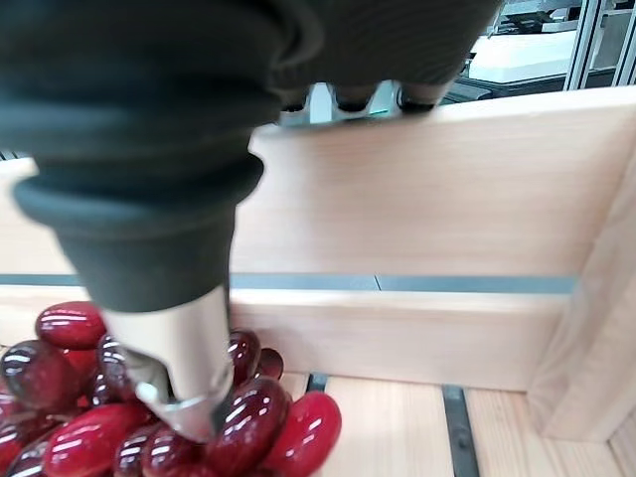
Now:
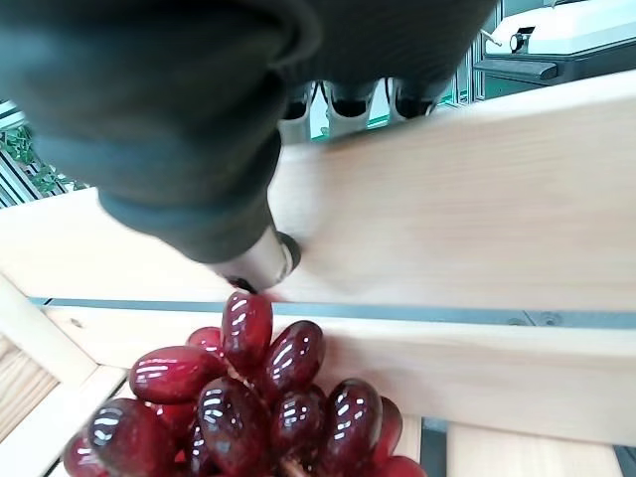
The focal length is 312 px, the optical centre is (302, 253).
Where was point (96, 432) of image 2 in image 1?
moved
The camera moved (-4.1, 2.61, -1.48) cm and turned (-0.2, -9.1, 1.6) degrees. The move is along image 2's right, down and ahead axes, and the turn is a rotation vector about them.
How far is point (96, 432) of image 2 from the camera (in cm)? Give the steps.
Match in image 1: it moved, so can't triangulate
Estimated depth ~ 10.9 cm
